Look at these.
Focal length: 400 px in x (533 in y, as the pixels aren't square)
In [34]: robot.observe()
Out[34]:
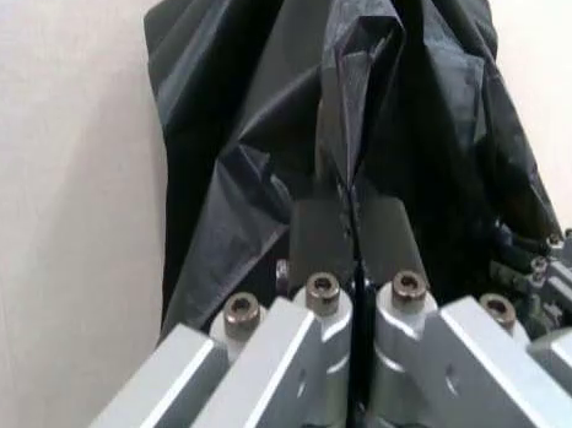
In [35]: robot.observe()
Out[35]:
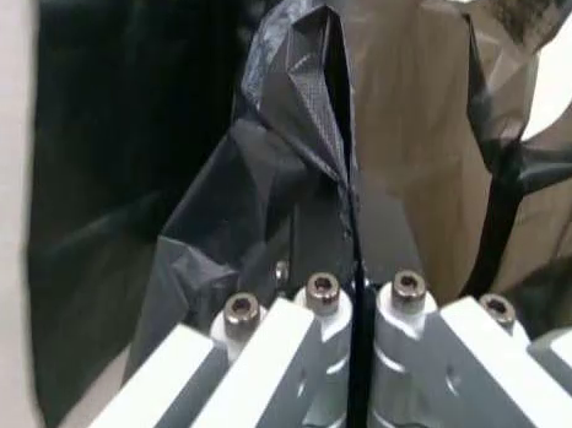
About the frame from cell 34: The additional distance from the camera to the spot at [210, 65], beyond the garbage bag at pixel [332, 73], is 69 millimetres.
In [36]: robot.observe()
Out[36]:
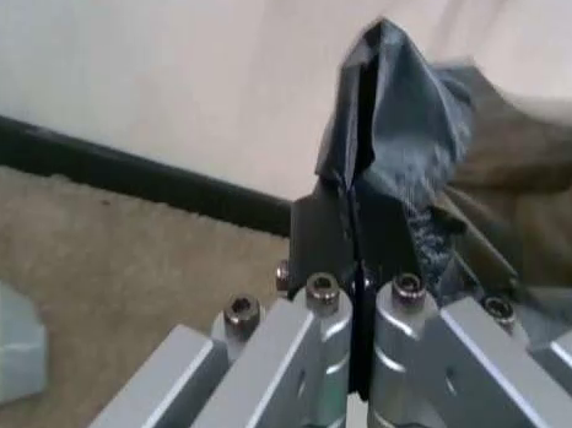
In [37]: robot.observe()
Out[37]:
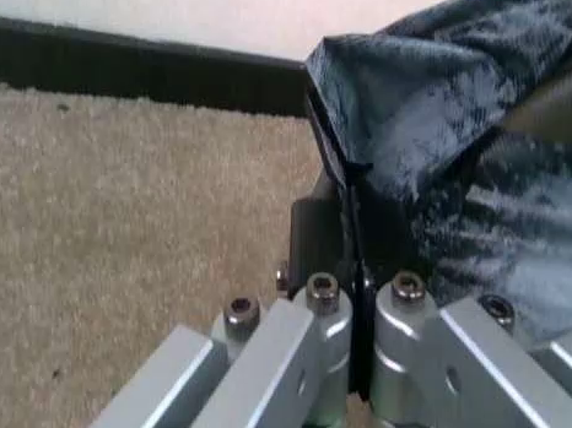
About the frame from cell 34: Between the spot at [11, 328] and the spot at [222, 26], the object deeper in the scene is the spot at [11, 328].
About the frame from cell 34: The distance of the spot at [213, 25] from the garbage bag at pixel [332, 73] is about 92 millimetres.
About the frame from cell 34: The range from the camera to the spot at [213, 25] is 200 millimetres.
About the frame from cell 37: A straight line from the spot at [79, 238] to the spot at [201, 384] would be 261 millimetres long.
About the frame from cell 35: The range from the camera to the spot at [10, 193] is 323 millimetres.
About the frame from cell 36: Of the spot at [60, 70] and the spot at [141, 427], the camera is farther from the spot at [60, 70].
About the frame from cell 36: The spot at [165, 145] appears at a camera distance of 492 millimetres.
